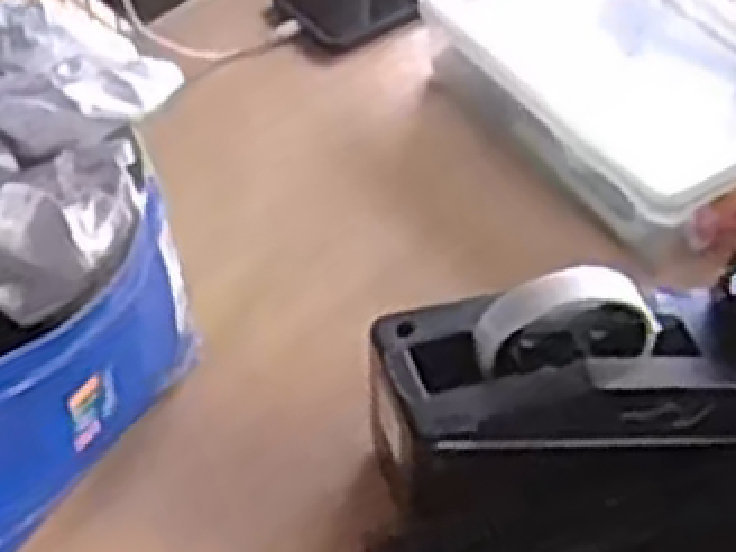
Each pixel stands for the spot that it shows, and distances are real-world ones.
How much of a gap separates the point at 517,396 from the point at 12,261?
0.758 ft

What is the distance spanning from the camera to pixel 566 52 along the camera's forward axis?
0.90m

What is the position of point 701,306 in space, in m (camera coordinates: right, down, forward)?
(0.162, 0.015, 0.732)

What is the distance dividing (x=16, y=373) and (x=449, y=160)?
0.38m

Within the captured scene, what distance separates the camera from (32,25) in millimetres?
703

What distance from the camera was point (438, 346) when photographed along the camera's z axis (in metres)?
0.69

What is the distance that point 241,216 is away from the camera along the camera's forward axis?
89.1 cm

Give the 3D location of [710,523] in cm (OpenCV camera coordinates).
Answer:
(16.2, 11.7, 71.1)

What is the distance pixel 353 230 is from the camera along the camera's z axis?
889mm

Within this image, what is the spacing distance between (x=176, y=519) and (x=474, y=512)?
0.481ft

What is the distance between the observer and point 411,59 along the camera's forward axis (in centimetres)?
97.7

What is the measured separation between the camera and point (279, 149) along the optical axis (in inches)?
37.01

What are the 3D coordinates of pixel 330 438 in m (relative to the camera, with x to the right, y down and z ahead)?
(-0.019, 0.083, 0.767)

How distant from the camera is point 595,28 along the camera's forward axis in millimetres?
916

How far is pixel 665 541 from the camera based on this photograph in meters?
0.71

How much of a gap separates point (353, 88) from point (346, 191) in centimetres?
9.7

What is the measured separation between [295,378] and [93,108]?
19.1cm
